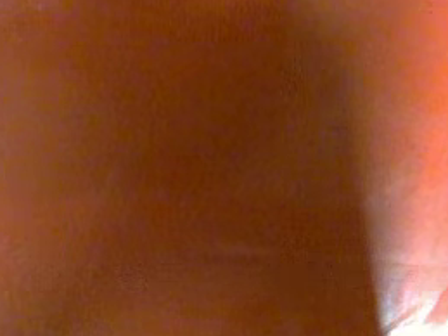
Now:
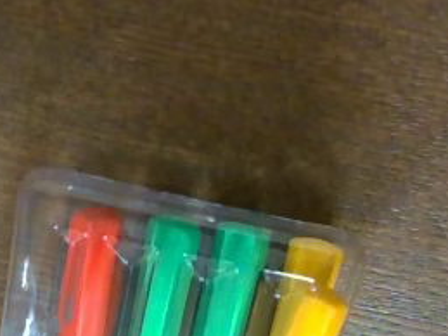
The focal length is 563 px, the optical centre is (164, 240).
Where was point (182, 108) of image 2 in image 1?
out of view
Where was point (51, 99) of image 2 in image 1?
out of view
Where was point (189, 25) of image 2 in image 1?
out of view
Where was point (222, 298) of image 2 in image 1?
out of view
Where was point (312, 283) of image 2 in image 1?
out of view
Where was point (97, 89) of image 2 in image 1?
out of view
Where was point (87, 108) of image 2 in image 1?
out of view
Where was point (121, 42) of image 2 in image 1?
out of view
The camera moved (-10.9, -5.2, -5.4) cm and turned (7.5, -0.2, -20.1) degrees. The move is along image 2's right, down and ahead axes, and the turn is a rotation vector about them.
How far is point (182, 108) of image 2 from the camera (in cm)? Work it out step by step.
Same point in image 1: out of view, so can't triangulate
Depth ~ 13.0 cm
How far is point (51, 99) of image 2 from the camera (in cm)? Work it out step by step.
Same point in image 1: out of view, so can't triangulate
Depth ~ 13.2 cm
